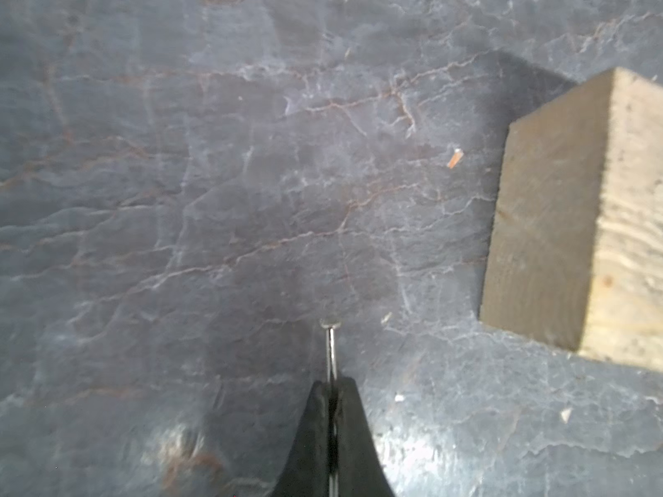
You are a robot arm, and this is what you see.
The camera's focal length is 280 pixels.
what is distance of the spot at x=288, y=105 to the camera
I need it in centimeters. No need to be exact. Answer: 10 cm
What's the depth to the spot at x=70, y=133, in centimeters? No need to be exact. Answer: 8 cm
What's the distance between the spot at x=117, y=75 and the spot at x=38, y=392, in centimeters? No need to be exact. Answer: 9 cm
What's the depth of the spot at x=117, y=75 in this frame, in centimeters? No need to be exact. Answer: 9 cm
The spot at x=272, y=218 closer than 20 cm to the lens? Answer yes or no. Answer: Yes
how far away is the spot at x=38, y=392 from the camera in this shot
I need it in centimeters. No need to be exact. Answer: 8 cm
